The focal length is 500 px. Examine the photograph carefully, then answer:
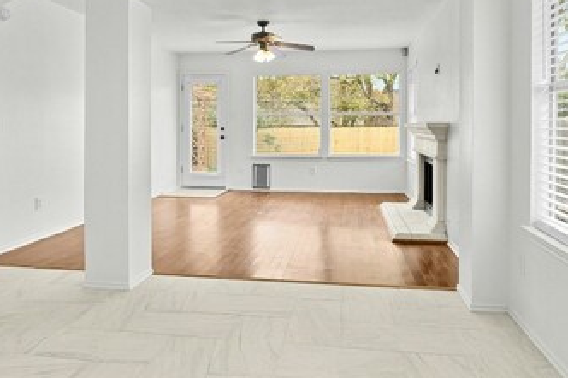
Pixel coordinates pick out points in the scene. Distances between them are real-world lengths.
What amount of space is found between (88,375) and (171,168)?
22.8 feet

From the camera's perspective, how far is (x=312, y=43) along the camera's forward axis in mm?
7904

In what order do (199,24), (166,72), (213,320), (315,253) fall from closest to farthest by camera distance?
(213,320) < (315,253) < (199,24) < (166,72)

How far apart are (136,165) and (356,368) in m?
2.21

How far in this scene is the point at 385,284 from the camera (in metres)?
3.93

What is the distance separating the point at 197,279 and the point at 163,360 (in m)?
1.36

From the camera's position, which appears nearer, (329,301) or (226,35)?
(329,301)

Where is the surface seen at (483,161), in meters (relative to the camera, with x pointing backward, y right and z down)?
(-3.32, 1.32, -0.19)

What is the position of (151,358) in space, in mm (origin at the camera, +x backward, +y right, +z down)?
(-2782, -699, 877)

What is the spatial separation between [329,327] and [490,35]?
214cm

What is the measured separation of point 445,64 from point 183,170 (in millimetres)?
5753

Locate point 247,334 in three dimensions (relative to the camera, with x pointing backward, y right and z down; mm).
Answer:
(-3072, -215, 835)

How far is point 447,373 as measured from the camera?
8.59 ft

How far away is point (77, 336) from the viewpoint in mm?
3065

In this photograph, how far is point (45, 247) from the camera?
200 inches

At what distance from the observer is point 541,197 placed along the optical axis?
2901 mm

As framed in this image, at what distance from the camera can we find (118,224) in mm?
3829

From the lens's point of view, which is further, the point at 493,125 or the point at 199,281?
the point at 199,281

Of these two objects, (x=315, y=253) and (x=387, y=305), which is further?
(x=315, y=253)

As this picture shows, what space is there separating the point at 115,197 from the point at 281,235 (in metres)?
2.27

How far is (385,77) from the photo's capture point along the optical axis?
8679 mm

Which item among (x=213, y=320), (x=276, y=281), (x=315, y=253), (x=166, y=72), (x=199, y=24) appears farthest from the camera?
(x=166, y=72)

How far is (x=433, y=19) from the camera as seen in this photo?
5.96 m
